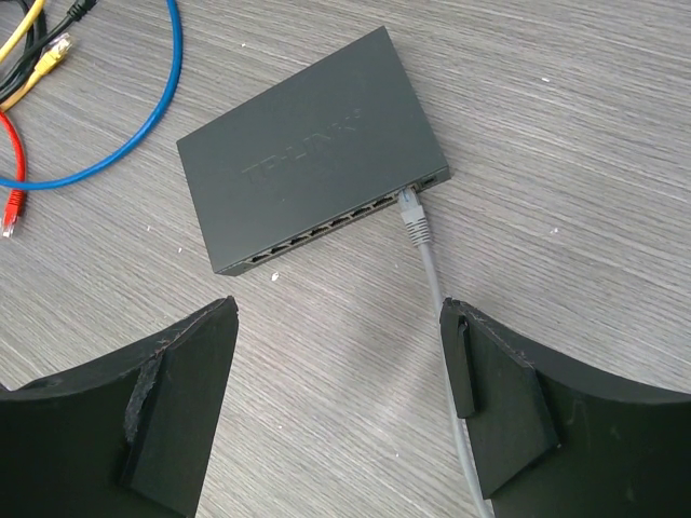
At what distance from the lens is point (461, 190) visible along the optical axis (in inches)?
10.00

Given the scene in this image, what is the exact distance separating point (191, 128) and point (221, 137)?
0.056 metres

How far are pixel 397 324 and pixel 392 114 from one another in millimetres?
124

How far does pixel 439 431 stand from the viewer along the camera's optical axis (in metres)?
0.241

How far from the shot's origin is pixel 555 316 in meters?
0.231

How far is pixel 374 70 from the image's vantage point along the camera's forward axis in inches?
9.95

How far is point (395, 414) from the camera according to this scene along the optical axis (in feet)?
0.819

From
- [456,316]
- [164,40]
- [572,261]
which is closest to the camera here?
[456,316]

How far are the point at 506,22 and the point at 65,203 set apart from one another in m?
0.359

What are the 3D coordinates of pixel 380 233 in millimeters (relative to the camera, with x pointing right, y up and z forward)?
(21, 16, 266)

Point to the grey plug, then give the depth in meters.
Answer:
(412, 221), 0.243 meters

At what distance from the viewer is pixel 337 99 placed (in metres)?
0.257

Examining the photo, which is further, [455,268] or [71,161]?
[71,161]

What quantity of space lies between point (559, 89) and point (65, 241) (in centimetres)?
37.8

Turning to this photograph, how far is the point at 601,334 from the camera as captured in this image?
0.732 feet

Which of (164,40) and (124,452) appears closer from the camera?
(124,452)

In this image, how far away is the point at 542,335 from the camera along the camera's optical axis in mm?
232

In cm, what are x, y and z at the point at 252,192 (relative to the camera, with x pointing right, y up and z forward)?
(-6.0, 4.2, 26.7)
